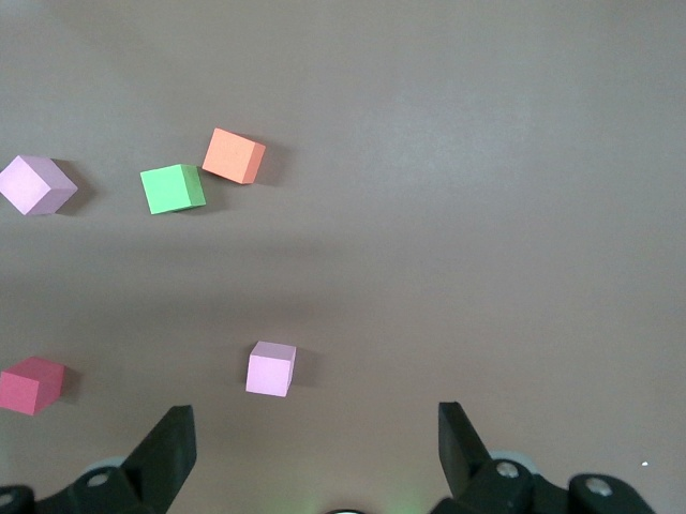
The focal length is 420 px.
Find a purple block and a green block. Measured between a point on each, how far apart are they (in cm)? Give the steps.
Purple block: pixel (34, 184), depth ≈ 58.4 cm
Green block: pixel (173, 187), depth ≈ 57.8 cm
Gap across the image ≈ 20.1 cm
Depth gap = 58.4 − 57.8 = 0.6 cm
Distance = √(gap across the image² + depth gap²) = √(20.1² + 0.6²) = 20.1 cm
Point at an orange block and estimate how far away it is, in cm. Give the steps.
Position in the image: (234, 155)
Edge pixels: (225, 177), (241, 137)
Size in pixels = √((241 − 225)² + (177 − 137)²) = 43 px
Physical size ≈ 5.9 cm
Distance = focal length × physical size / size in pixels = 420 × 5.9 / 43 = 57.6 cm
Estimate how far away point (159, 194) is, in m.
0.58
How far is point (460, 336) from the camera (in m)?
0.66
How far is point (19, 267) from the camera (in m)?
0.68
